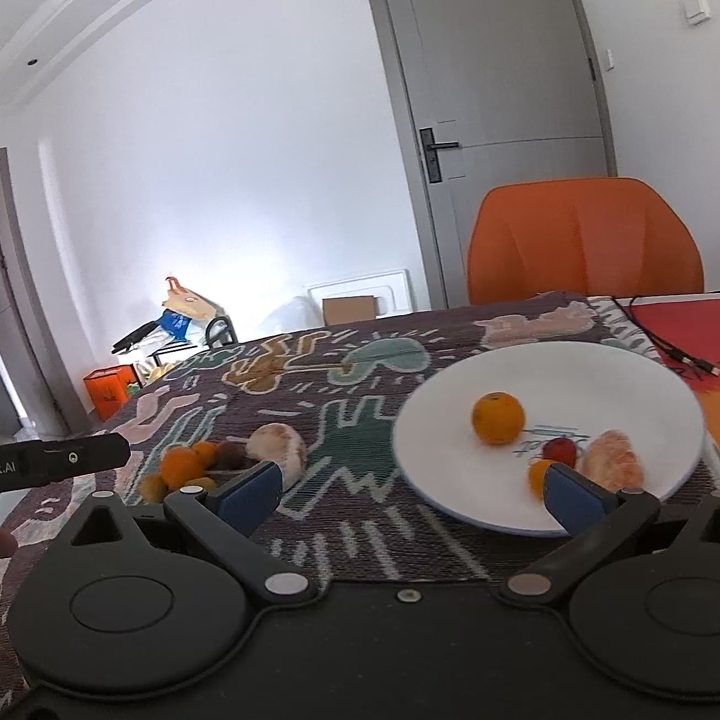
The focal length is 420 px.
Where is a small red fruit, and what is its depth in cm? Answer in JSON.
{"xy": [562, 448], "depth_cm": 24.1}
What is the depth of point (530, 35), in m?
1.243
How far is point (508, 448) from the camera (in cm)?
28.1
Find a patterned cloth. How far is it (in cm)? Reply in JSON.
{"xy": [353, 518], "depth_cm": 25.0}
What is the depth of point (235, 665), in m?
0.038
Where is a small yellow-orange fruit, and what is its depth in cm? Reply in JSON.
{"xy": [497, 416], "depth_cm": 27.5}
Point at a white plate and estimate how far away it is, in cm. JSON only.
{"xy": [571, 388], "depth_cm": 31.2}
